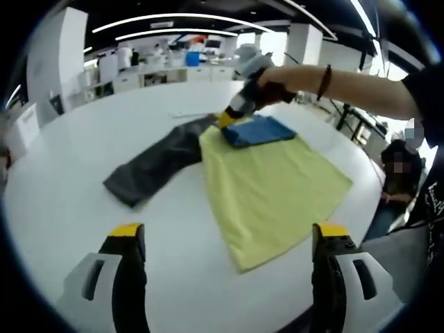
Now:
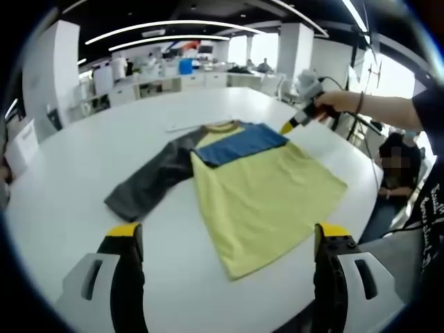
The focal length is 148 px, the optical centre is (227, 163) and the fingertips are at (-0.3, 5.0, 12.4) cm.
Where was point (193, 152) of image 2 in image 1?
[201, 137]
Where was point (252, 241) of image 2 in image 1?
[261, 230]
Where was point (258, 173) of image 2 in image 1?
[267, 162]
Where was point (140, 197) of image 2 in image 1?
[143, 180]
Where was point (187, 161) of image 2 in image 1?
[195, 145]
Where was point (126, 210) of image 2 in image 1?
[127, 192]
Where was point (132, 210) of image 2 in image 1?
[133, 192]
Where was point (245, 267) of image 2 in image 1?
[255, 258]
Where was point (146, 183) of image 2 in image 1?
[149, 165]
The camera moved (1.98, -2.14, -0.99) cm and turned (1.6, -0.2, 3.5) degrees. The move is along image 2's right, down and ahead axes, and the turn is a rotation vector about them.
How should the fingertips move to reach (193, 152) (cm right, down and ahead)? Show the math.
Match in image 1: (201, 137)
Lens distortion: small
With the camera's turn undone = (201, 137) rotated by (-1.6, 0.2, -3.5) degrees = (200, 143)
Shift in y = 143 - 152 = -9 px, too small to triangulate
Depth: about 35.7 cm
Right of the camera: about -8.5 cm
Down from the camera: about -2.8 cm
Offset = (right, down, depth) - fingertips = (-8.5, -2.8, 35.7) - (-0.3, 5.0, 12.4) = (-8.2, -7.8, 23.3) cm
Between the fingers? no
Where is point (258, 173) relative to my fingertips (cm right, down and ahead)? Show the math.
Match in image 1: (267, 162)
Lens distortion: small
With the camera's turn undone = (267, 162) rotated by (-1.6, 0.2, -3.5) degrees = (268, 164)
Shift in x = 268 - 258 = 10 px
Pixels from centre = 268 - 227 = 41 px
Depth = (focal length * move right - pixels from centre * move ahead) / shift = (148 * 1.98 - 41 * (-0.99)) / 10 = (293.04 - (-40.59)) / 10 = 333.63 / 10 = 33.4 cm
Right of the camera: about 7.1 cm
Down from the camera: about 2.1 cm
Offset = (right, down, depth) - fingertips = (7.1, 2.1, 33.4) - (-0.3, 5.0, 12.4) = (7.4, -2.9, 21.0) cm
Between the fingers? no
